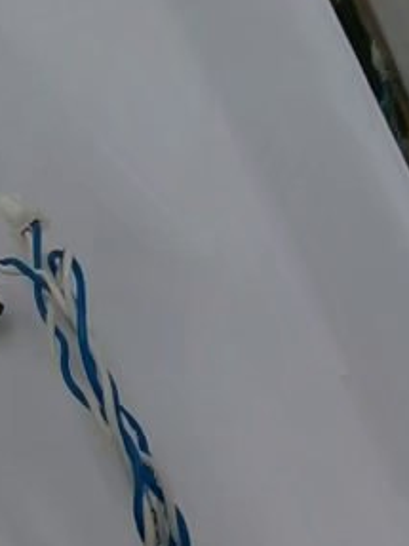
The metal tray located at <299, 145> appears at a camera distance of 14 centimeters.
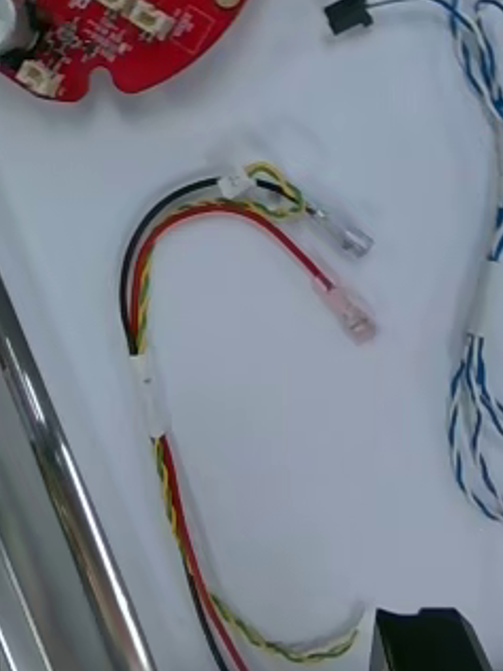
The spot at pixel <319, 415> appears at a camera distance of 23 centimeters.
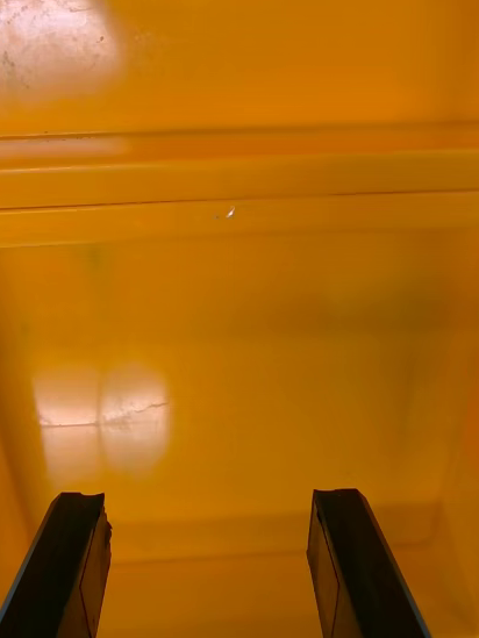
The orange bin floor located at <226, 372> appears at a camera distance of 28 centimeters.
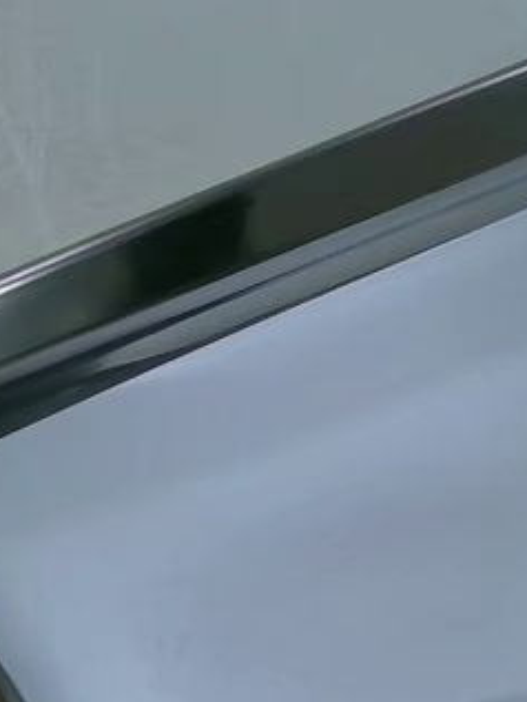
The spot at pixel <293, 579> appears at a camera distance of 17 centimeters.
